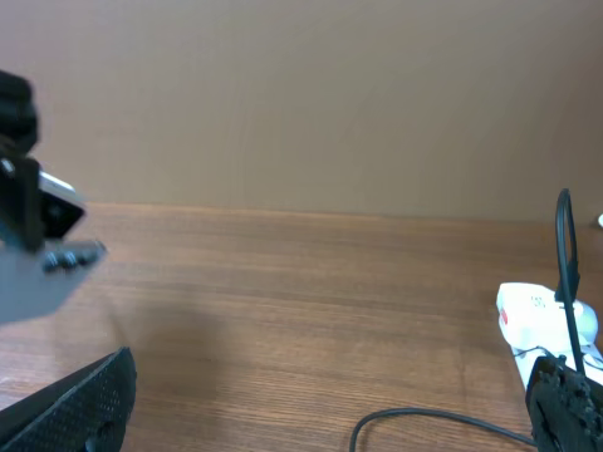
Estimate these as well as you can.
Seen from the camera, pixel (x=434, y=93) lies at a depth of 547 mm.
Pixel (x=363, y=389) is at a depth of 326 mm.
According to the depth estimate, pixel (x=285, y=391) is 330 mm from the camera.
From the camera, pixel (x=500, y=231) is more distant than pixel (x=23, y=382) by 218 mm.
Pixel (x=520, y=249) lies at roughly 523 mm from the camera.
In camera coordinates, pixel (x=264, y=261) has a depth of 518 mm.
